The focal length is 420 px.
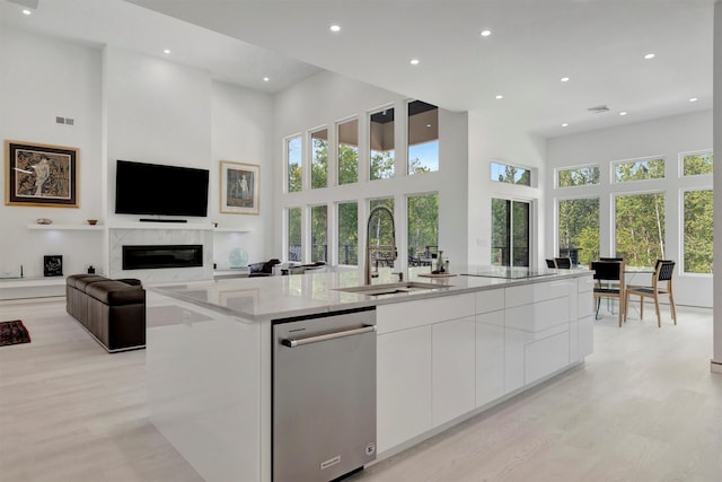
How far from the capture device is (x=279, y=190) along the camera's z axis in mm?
10766

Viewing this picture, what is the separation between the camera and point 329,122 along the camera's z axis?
30.8ft

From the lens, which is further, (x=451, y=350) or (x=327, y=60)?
(x=327, y=60)

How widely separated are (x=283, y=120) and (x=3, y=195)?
5.90 meters

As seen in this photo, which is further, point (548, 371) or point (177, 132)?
point (177, 132)

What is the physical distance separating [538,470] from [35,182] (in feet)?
30.6

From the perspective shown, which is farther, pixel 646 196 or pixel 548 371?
pixel 646 196

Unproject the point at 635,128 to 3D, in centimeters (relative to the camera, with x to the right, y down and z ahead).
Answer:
(508, -209, 777)

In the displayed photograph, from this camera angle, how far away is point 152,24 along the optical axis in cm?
732

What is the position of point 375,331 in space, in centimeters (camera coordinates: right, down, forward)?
(7, 42, 194)

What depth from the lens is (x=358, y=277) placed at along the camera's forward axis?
9.95ft

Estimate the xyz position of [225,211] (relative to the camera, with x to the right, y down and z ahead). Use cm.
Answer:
(-327, -71, 1012)

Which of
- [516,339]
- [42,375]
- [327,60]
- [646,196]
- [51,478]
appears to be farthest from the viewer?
[646,196]

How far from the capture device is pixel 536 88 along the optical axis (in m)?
5.89

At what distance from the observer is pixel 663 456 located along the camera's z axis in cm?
217

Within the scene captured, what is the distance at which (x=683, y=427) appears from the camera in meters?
2.52

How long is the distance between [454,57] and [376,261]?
3.13 meters

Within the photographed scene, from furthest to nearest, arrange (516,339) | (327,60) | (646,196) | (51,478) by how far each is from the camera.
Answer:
(646,196) > (327,60) > (516,339) > (51,478)

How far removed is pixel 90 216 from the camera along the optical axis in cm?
842

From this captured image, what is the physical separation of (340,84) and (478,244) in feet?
15.4

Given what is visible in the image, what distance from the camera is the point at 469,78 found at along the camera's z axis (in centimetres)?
549

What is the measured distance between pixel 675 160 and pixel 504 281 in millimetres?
6567

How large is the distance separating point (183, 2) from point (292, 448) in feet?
12.1
